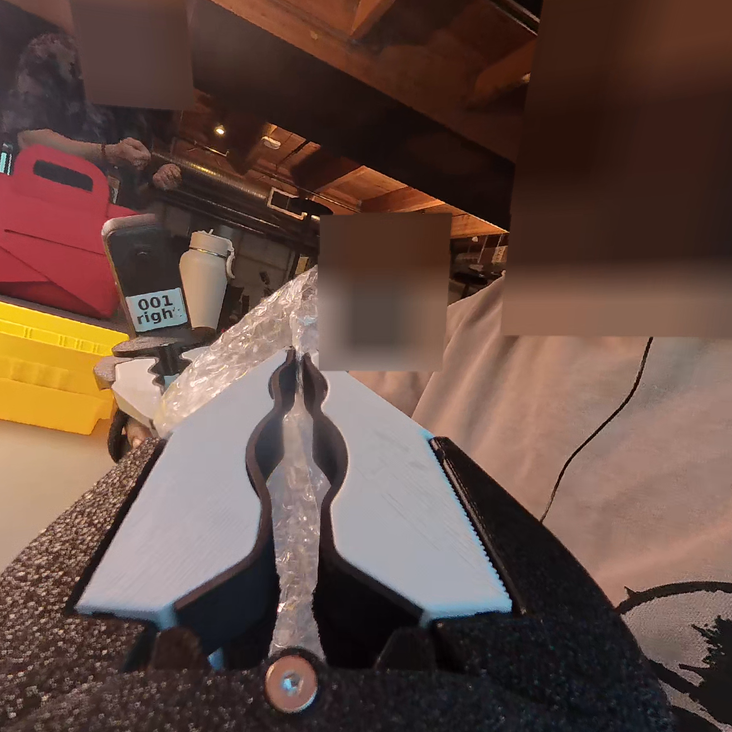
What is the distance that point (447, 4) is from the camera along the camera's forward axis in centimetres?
362.1

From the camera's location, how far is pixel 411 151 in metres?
4.565

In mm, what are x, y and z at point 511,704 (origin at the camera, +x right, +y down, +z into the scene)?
(16, 38, 50)

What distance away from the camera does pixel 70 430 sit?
1.567 ft

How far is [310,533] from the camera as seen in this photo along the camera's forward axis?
144 millimetres

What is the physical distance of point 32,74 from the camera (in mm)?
1163

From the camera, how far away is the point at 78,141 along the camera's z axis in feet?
3.955

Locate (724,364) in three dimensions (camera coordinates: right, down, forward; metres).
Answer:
(0.193, 0.003, 0.281)

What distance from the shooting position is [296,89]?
13.151 feet

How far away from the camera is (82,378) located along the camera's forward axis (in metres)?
0.467

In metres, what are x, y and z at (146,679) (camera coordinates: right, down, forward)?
(-0.026, 0.037, 0.046)

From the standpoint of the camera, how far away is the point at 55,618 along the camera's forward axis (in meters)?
0.054
